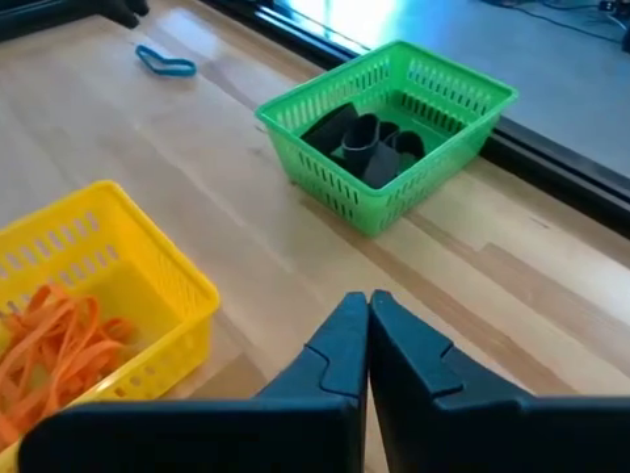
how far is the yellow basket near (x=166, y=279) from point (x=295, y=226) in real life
9.6 cm

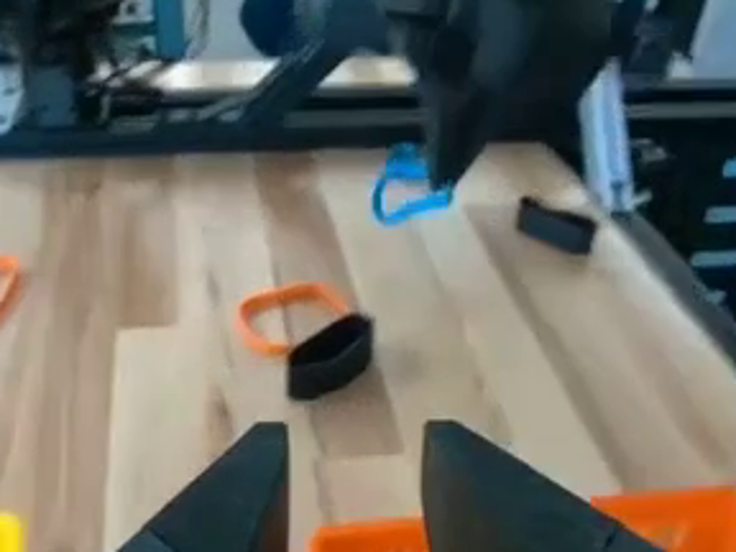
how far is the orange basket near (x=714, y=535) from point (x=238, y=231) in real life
32.2 cm

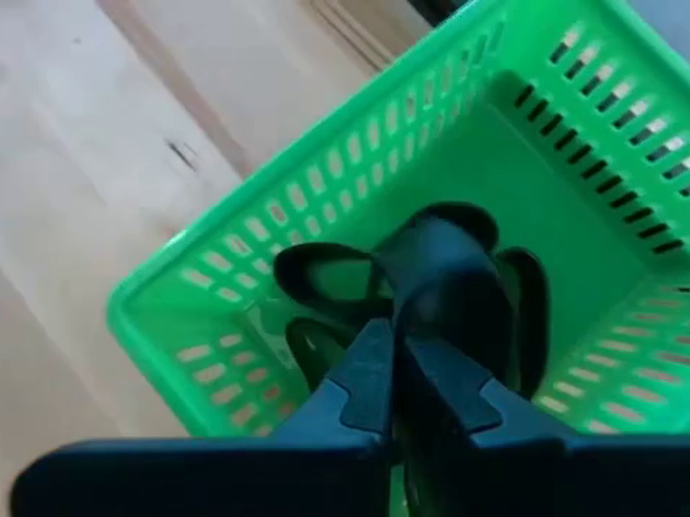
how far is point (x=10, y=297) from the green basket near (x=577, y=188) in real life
20.6 cm

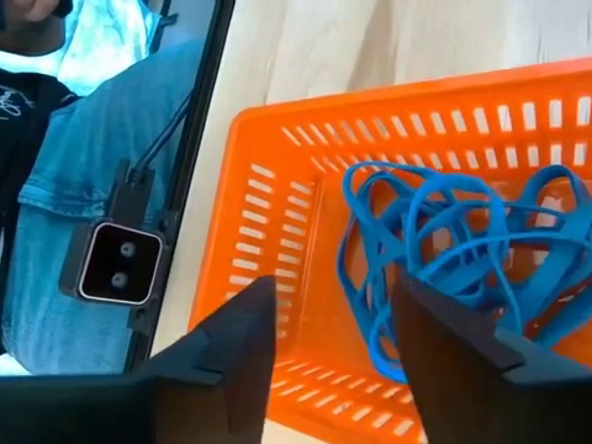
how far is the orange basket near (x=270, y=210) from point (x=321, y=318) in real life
5.5 cm

